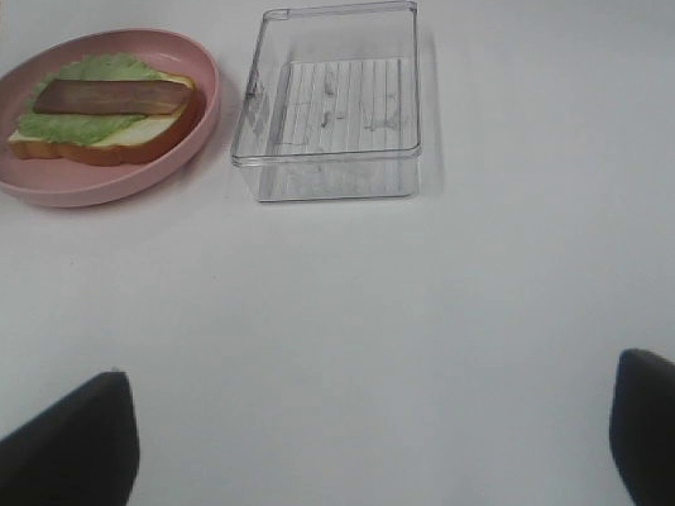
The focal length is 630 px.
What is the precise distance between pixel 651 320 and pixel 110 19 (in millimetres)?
573

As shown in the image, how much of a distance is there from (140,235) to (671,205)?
36.9 cm

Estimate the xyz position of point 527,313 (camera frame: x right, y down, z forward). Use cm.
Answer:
(11.6, 3.7, 38.2)

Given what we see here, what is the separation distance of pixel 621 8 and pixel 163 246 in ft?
1.48

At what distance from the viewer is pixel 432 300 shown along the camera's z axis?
39.7 cm

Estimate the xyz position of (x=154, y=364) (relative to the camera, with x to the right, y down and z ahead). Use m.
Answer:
(-0.111, 0.068, 0.395)

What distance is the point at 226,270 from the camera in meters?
0.43

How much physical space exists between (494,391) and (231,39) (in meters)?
0.42

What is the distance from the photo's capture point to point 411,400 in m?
0.36

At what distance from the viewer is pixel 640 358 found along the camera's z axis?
0.363 ft

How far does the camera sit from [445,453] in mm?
336

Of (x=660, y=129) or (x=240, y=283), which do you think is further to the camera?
(x=660, y=129)

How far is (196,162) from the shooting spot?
1.661 ft

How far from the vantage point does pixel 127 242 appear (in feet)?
1.51

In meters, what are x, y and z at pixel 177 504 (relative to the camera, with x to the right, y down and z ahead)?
(-0.083, 0.131, 0.340)

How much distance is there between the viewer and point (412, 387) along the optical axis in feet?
1.19

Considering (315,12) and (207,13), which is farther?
(207,13)

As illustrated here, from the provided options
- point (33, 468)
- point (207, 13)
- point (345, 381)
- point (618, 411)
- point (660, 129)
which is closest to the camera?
point (33, 468)

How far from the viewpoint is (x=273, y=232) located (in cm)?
45.0

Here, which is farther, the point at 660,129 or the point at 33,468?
the point at 660,129

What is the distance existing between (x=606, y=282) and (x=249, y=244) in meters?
0.24

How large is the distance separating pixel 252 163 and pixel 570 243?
22.0 centimetres

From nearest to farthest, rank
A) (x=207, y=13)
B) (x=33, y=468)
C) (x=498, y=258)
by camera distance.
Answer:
(x=33, y=468) < (x=498, y=258) < (x=207, y=13)
